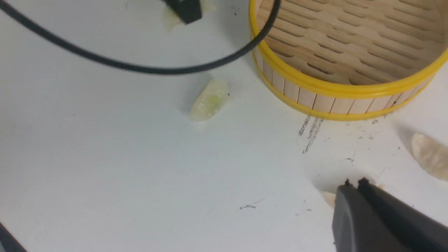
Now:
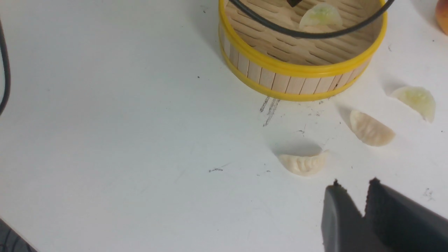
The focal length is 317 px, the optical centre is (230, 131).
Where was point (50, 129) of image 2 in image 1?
[75, 159]
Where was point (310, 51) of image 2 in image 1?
[361, 60]
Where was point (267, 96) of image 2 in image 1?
[308, 116]
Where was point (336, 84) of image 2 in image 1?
[395, 102]
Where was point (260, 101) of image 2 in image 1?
[299, 121]
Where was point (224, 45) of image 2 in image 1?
[256, 58]
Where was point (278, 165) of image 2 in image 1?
[321, 202]
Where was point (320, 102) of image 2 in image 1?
[374, 121]
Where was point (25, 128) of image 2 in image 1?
[52, 157]
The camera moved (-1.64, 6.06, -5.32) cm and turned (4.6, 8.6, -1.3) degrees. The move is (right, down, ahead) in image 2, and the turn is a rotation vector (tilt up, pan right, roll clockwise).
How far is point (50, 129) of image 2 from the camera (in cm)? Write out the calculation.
Match in image 1: (75, 159)
Lens distortion: small
With the camera's turn undone = (75, 159) rotated by (-4.6, -8.6, 1.3) degrees = (8, 184)
Disparity in y = 184 − 129 = 55 px
Pixels from centre = 184 − 131 = 53 px
Depth = (focal length × move down − pixels from centre × move ahead) / disparity = (317 × 6.06 − 53 × (-5.32)) / 55 = (1921.02 − (-281.96)) / 55 = 2202.98 / 55 = 40.1 cm
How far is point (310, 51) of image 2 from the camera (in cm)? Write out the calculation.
Match in image 1: (361, 60)
Lens distortion: small
With the camera's turn undone = (361, 60) rotated by (-4.6, -8.6, 1.3) degrees = (308, 91)
Disparity in y = 91 − 51 = 40 px
Pixels from centre = 91 − 131 = -40 px
Depth = (focal length × move down − pixels from centre × move ahead) / disparity = (317 × 6.06 − (-40) × (-5.32)) / 40 = (1921.02 − 212.8) / 40 = 1708.22 / 40 = 42.7 cm
